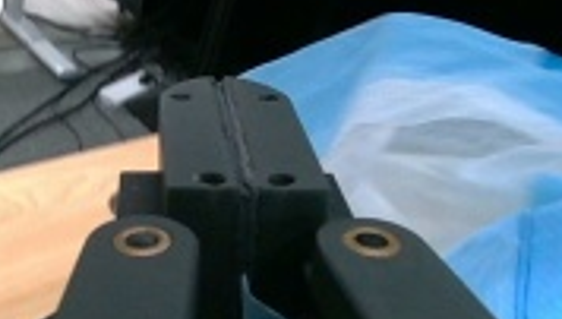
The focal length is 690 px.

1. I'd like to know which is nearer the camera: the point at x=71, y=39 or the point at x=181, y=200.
point at x=181, y=200
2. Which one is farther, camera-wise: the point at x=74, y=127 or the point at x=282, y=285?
point at x=74, y=127
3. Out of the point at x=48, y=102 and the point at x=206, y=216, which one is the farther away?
point at x=48, y=102
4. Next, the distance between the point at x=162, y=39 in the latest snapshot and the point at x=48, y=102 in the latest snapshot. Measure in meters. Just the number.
0.41
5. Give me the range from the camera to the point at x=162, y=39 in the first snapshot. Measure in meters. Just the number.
2.02
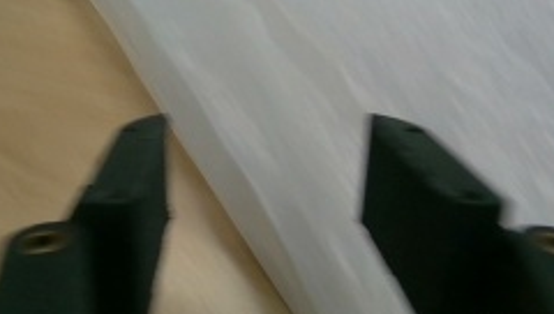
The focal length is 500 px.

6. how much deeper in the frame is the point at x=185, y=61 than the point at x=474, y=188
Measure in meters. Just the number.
0.10
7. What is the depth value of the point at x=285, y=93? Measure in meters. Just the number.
0.17
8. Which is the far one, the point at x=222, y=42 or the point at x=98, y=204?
point at x=222, y=42
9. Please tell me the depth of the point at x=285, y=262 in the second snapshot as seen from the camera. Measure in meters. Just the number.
0.12
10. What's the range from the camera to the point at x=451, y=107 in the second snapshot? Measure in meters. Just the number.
0.18
